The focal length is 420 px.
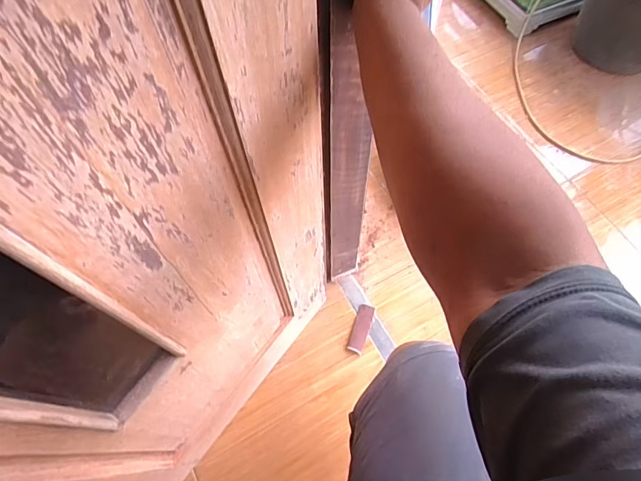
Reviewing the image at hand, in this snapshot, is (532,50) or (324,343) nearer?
(324,343)

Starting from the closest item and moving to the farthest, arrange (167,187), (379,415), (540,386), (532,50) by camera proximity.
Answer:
(540,386) < (167,187) < (379,415) < (532,50)

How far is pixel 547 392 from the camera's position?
0.607ft

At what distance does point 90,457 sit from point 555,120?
1.232 m

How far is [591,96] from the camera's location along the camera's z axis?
1162 millimetres

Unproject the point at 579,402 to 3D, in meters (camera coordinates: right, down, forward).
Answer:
(0.108, 0.067, 0.175)

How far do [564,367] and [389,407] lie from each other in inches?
14.34

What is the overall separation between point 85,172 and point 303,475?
2.271 feet

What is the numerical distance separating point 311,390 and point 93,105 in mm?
693

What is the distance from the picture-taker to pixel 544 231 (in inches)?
9.03

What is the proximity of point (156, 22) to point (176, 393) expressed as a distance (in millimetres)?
421

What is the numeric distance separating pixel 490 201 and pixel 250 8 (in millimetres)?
183

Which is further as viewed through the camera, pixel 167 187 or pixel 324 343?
pixel 324 343

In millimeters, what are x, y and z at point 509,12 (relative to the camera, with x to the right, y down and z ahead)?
(554, -665, 1232)

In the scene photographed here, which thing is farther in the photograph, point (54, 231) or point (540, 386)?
point (54, 231)

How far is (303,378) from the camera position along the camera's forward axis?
80.7 cm

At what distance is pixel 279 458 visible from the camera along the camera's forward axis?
75.4 centimetres

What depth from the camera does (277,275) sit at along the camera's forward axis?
0.567 metres

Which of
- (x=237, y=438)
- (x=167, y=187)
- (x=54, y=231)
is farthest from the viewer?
(x=237, y=438)

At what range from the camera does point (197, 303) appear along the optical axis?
41.9 cm

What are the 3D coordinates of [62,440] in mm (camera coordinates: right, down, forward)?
(-217, 169, 354)

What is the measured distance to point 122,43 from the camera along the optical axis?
0.667ft

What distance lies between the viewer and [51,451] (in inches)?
13.75
